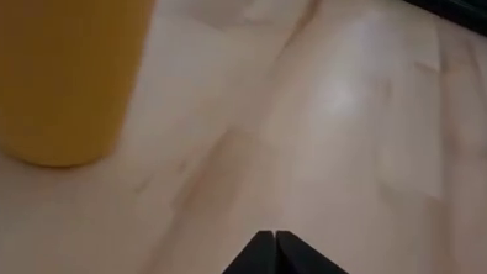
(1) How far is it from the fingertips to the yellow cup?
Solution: 3.9 in
